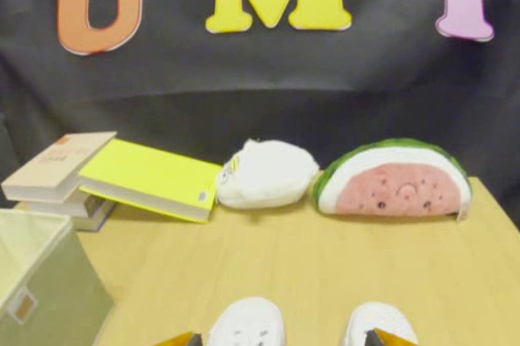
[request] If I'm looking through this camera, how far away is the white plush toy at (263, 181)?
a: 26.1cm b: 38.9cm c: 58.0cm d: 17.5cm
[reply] c
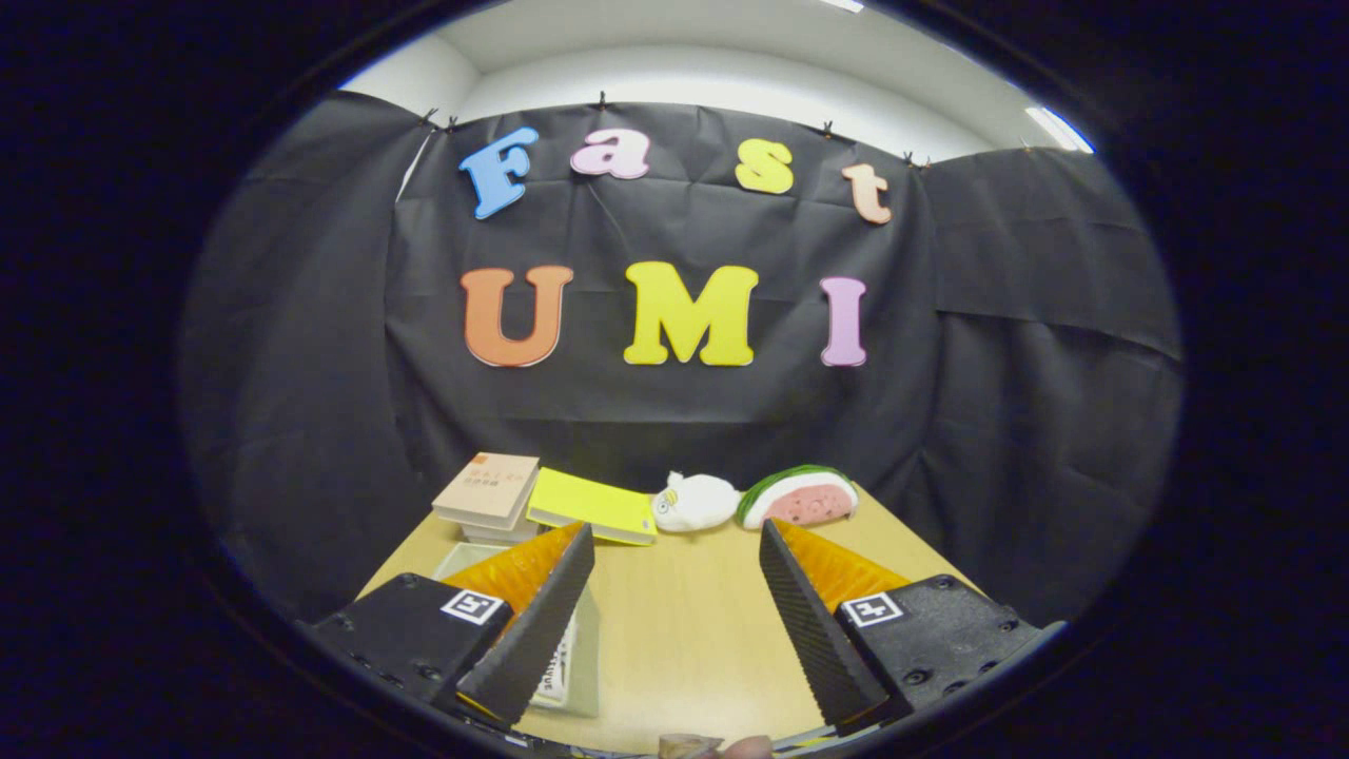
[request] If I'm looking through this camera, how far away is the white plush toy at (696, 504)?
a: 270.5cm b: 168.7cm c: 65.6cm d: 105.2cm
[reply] c
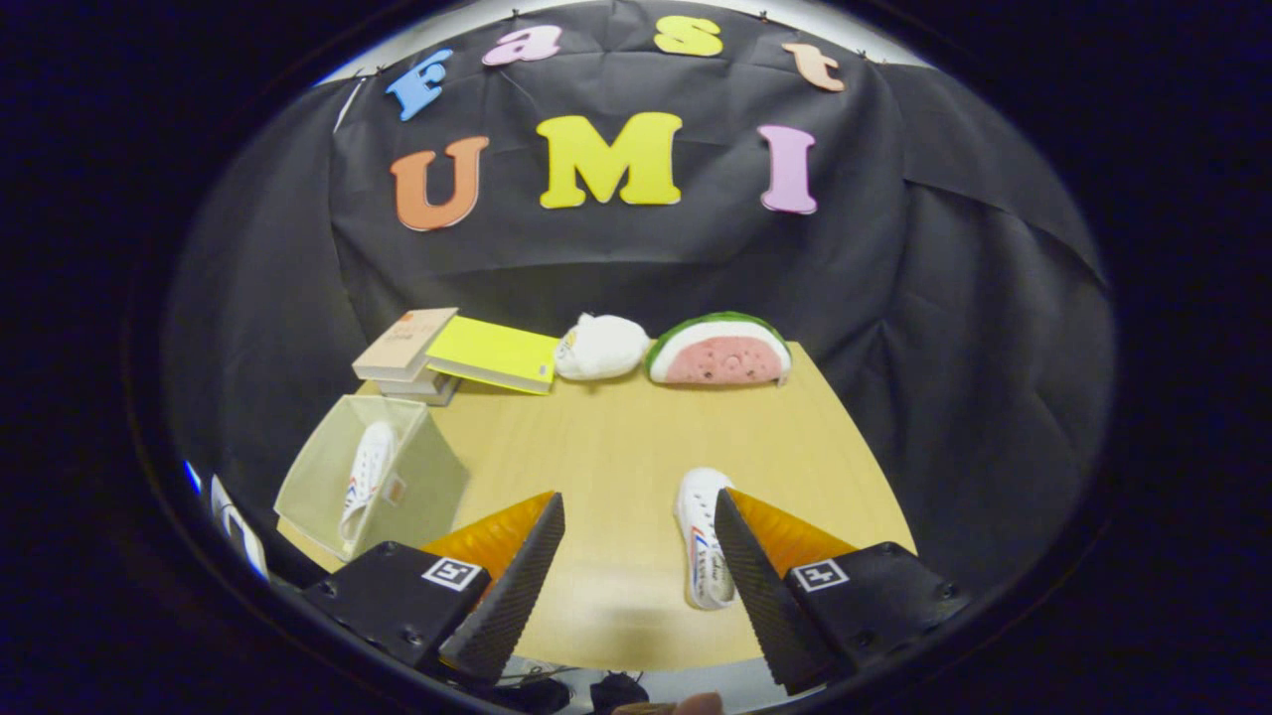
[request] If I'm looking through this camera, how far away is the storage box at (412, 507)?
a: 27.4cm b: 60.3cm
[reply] a
